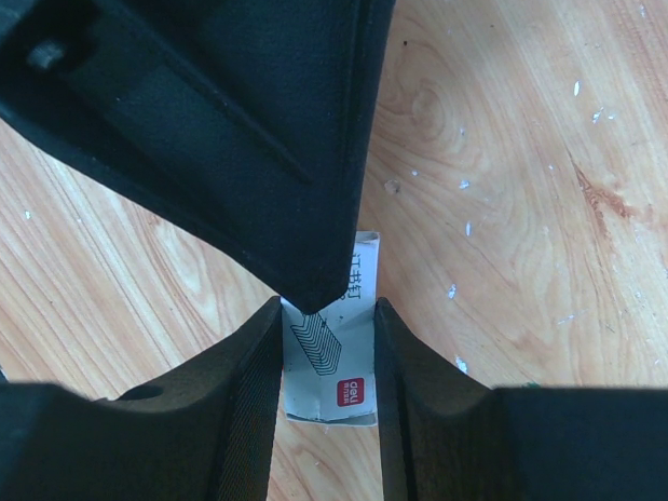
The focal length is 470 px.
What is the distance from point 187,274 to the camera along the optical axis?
0.503 ft

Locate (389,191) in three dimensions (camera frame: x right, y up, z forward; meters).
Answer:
(0.018, 0.019, 0.147)

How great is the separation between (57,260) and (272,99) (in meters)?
0.113

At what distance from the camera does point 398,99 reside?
143 mm

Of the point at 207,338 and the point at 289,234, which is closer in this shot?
the point at 289,234

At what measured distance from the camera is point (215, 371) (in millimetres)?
87

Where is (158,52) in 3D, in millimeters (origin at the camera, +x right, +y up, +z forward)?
(-26, 29, 69)

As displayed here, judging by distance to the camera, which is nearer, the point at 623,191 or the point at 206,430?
the point at 206,430

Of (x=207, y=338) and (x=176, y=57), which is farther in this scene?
(x=207, y=338)

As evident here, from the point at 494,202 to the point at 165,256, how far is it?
10.8cm

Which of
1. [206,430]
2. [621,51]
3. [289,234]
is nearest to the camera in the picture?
[206,430]

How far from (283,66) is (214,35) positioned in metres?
0.012

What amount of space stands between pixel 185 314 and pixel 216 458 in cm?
9.7

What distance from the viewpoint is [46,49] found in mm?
66

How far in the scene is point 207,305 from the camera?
0.508 feet

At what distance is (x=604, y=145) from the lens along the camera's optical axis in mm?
143

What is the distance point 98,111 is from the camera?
75 millimetres

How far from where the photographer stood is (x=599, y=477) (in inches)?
1.18

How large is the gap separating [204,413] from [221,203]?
0.041 metres

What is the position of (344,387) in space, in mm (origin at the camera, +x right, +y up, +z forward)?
(3, -40, 137)

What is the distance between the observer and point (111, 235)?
0.152 m

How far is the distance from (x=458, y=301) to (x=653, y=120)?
8.4 cm

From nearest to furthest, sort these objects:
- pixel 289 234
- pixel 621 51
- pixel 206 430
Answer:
pixel 206 430, pixel 289 234, pixel 621 51
